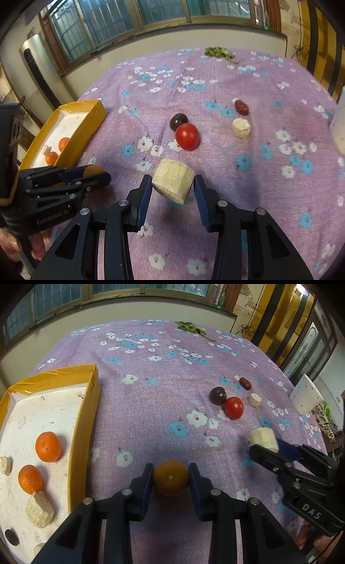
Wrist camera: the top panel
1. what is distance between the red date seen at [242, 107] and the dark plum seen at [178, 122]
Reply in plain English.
4.0 inches or so.
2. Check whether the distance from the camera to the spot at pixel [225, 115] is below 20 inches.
Yes.
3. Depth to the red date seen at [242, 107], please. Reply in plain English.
Approximately 6.9 inches.
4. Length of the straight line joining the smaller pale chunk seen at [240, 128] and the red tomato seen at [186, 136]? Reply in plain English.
Roughly 2.7 inches in a straight line.
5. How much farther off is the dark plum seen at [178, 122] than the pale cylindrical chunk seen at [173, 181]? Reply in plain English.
Something like 2.8 inches.
